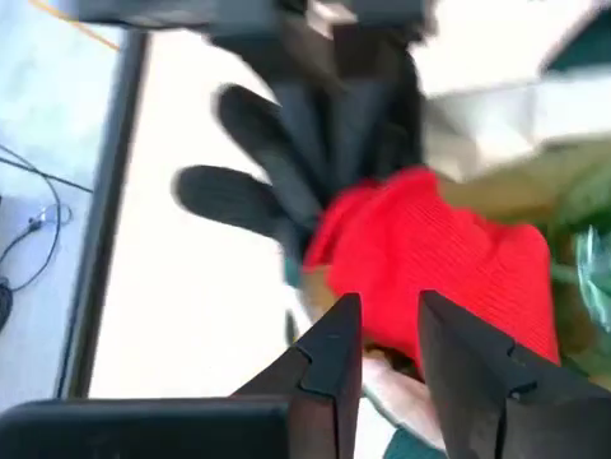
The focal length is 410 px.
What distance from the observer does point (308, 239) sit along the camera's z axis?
16.3 centimetres

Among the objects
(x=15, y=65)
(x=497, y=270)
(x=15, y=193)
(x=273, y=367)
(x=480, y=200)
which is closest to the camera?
(x=273, y=367)

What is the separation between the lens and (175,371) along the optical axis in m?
0.348

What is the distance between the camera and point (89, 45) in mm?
2172

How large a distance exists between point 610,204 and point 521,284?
2.02 inches

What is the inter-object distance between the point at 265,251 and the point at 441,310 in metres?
0.255

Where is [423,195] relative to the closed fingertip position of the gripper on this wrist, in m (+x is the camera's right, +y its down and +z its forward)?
(0.020, -0.032, 0.034)

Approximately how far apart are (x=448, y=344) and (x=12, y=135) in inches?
107.72

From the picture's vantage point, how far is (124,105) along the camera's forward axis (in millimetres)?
453

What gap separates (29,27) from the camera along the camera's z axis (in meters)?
2.504

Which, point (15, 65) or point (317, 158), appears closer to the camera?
point (317, 158)

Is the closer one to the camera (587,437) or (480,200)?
(587,437)

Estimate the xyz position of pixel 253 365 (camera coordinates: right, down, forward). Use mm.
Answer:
(-38, 102, 315)

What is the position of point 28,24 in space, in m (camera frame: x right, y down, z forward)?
(-1.576, -1.170, 2.521)

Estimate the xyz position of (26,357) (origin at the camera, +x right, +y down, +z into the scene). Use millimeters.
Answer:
(-1130, 521, 1778)

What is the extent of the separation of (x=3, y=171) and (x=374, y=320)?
2622 mm

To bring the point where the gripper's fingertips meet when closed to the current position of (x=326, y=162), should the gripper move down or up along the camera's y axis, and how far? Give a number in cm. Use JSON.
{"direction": "up", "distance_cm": 4.5}

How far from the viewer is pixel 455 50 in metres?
0.300

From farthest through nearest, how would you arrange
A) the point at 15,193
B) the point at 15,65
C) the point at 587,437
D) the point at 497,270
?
1. the point at 15,65
2. the point at 15,193
3. the point at 497,270
4. the point at 587,437

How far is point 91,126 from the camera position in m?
1.992

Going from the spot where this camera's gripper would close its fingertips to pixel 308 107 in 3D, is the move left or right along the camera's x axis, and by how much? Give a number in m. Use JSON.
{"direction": "left", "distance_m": 0.020}

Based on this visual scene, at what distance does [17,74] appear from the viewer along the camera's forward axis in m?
2.429

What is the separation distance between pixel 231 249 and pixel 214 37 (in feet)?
0.773

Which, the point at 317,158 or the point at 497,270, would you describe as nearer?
the point at 497,270

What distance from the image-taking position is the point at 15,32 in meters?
2.561

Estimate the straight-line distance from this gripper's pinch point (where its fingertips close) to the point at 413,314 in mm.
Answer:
30

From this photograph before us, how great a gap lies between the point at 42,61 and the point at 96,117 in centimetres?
68.0
